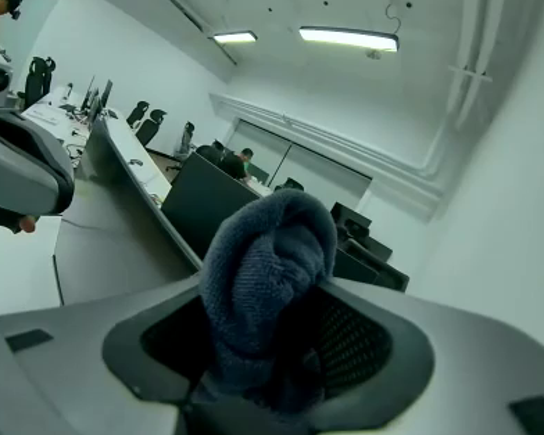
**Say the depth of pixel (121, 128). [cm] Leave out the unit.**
207.9

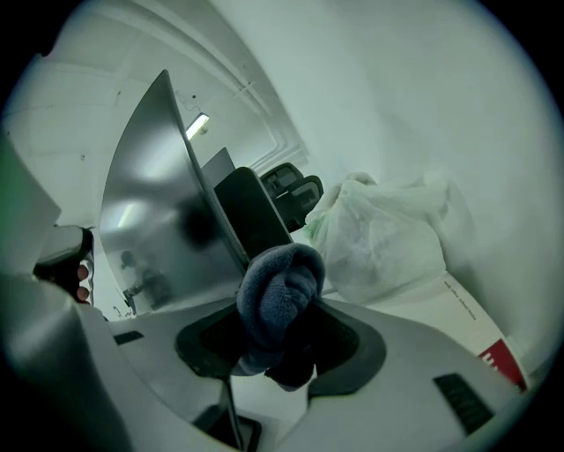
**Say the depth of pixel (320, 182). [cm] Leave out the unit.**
83.7

